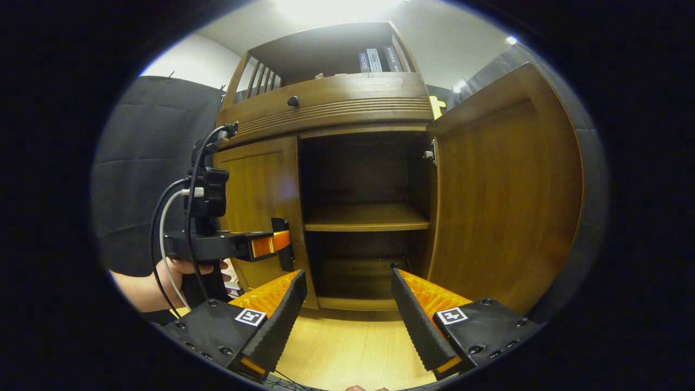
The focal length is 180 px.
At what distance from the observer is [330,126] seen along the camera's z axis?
8.5cm

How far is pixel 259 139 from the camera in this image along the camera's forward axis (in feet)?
0.310

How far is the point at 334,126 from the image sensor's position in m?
0.085

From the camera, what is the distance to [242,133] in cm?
9.3

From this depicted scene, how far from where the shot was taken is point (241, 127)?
9.2 centimetres

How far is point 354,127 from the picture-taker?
0.275 feet

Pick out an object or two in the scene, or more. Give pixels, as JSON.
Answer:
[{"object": "inner shelf", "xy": [366, 217]}]
